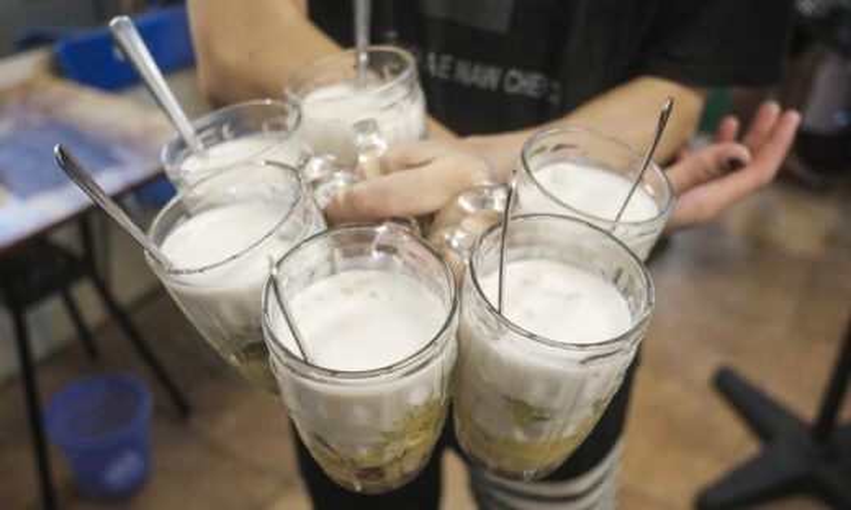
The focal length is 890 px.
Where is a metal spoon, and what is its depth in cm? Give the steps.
Position in the image: (504, 239)
Edge pixels: (498, 311), (514, 169)
Span in the image = √((514 − 498)² + (311 − 169)²) = 143 px
True span ≈ 6.4 cm
Distance from the camera = focal length × true span / span in the image = 890 × 6.4 / 143 = 39.8 cm
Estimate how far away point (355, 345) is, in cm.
40.6
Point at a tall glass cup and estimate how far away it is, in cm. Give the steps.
Position in the image: (339, 324)
Edge pixels: (355, 226), (375, 491)
Span in the image = √((375 − 355)² + (491 − 226)²) = 266 px
True span ≈ 12.3 cm
Distance from the camera = focal length × true span / span in the image = 890 × 12.3 / 266 = 41.2 cm
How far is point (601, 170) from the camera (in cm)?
52.6
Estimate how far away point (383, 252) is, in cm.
43.5
